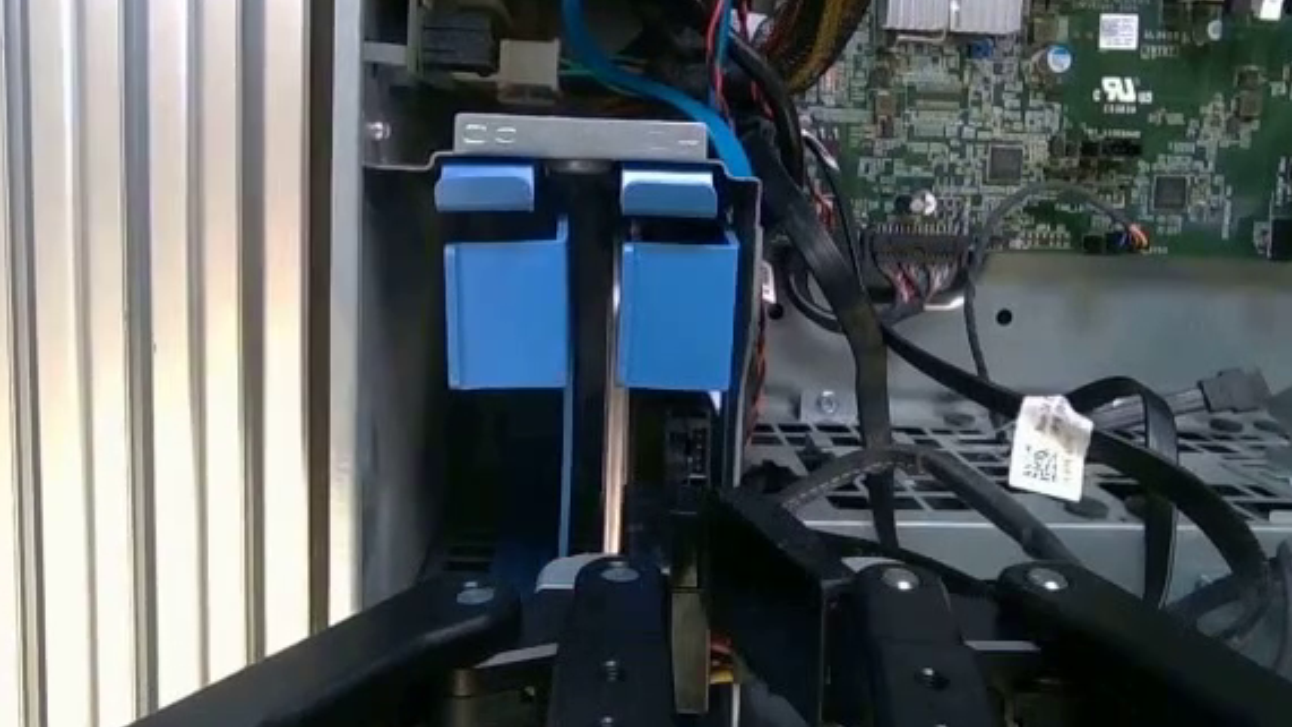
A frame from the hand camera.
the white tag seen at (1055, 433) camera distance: 155 millimetres
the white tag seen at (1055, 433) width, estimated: 11 millimetres
